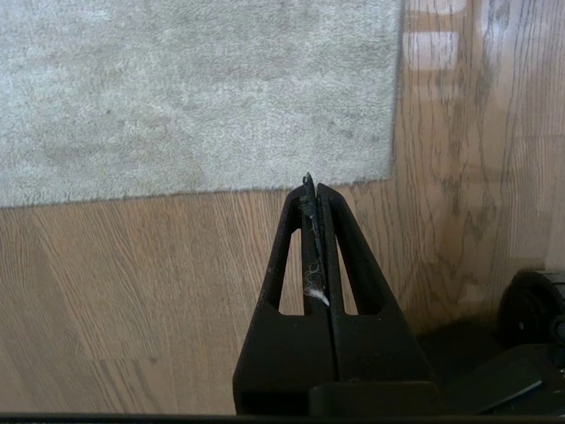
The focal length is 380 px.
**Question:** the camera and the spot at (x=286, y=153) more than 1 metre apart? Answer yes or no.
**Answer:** No

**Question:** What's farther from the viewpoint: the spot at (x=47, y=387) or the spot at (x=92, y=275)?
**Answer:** The spot at (x=47, y=387)

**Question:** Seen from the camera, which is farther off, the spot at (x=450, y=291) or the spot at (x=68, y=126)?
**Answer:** The spot at (x=450, y=291)

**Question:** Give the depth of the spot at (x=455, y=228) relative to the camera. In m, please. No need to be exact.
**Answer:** 0.52 metres

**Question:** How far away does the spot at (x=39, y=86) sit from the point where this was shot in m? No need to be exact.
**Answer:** 0.45 metres

